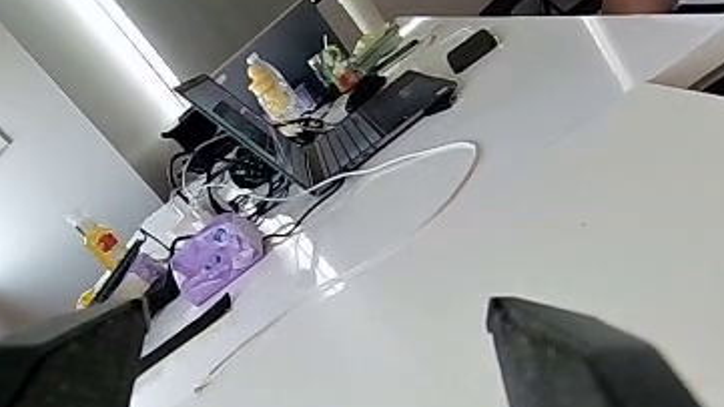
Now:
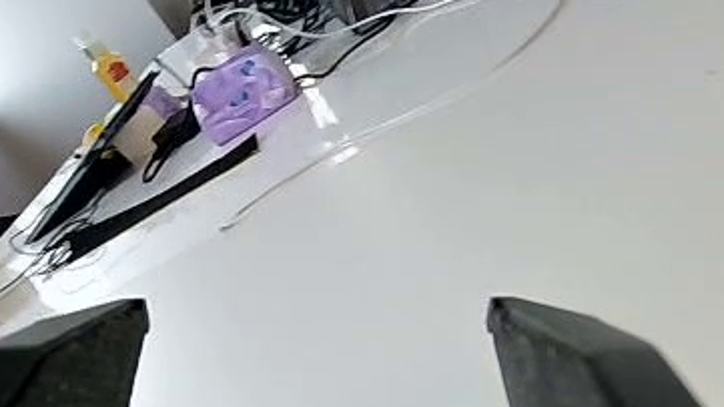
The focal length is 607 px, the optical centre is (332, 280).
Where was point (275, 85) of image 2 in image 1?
[245, 247]
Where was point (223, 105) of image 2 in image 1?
[199, 269]
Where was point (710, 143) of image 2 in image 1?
[591, 287]
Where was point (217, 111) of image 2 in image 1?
[194, 275]
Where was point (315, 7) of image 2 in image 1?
[278, 173]
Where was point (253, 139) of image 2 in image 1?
[227, 298]
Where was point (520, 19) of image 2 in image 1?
[446, 177]
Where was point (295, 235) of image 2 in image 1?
[262, 392]
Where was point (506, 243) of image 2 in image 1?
[436, 389]
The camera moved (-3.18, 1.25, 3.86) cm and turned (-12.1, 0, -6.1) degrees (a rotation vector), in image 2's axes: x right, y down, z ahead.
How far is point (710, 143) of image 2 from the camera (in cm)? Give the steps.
Same point in image 1: (591, 287)
Lens distortion: small
Corrected for the turn = (591, 287) rotated by (12.1, 0, 6.1) degrees = (600, 186)
Shift in x = 600 - 710 = -110 px
Pixels from centre = 600 - 332 = 268 px
Depth = (focal length · move right - pixels from centre · move ahead) / shift = (607 · (-3.18) - 268 · 3.86) / (-110) = (-1930.26 - 1034.48) / (-110) = -2964.74 / (-110) = 27.0 cm
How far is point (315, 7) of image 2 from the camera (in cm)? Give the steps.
Same point in image 1: (278, 173)
Lens distortion: small
Corrected for the turn = (278, 173) rotated by (12.1, 0, 6.1) degrees = (294, 28)
Shift in x = 294 - 315 = -21 px
Pixels from centre = 294 - 332 = -38 px
Depth = (focal length · move right - pixels from centre · move ahead) / shift = (607 · (-3.18) - (-38) · 3.86) / (-21) = (-1930.26 - (-146.68)) / (-21) = -1783.58 / (-21) = 84.9 cm
